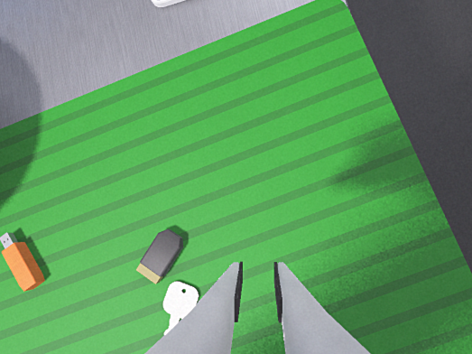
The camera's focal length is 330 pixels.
Question: How far must the jaws travel forward to reach the level of the plug at (21, 262)?
Answer: around 11.2 centimetres

Question: gripper to the plug at (21, 262): go left or go right?
Answer: left

Question: What translation of the gripper, in its own frame, lands the fingertips on the key?
Answer: 6.1 centimetres to the left, then 6.5 centimetres down, then 10.0 centimetres forward

